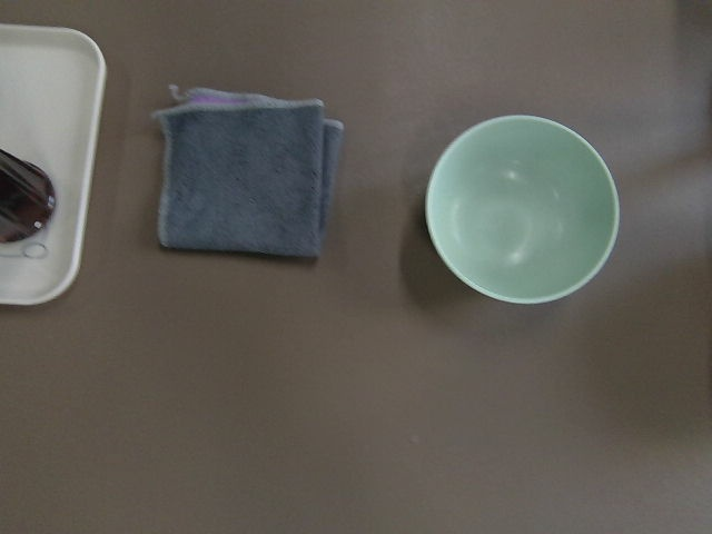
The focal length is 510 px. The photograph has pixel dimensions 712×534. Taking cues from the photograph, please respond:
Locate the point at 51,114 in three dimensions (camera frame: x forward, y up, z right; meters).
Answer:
(0.420, 0.124, -0.250)

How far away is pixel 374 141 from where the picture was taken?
0.42 m

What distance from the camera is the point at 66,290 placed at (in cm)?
40.2

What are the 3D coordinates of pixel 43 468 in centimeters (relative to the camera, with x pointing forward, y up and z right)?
(38.5, -15.3, -23.6)

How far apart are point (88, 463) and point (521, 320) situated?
0.35 meters

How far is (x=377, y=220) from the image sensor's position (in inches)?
16.35

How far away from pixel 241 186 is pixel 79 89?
161 mm

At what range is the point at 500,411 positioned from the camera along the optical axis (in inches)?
15.71

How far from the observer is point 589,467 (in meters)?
0.40

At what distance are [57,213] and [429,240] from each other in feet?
0.98

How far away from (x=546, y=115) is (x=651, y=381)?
0.759ft

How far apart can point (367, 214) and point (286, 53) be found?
0.15m

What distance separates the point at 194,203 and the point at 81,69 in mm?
150

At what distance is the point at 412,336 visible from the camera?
1.328 ft

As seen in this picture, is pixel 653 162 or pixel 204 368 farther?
pixel 653 162

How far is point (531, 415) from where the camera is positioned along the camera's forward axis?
15.71 inches

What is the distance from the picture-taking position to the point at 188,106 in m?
0.42

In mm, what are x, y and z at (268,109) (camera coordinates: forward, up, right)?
(417, 126, -72)

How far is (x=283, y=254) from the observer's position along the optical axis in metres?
0.40

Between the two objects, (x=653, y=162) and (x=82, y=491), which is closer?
(x=82, y=491)

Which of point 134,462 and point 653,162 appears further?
point 653,162
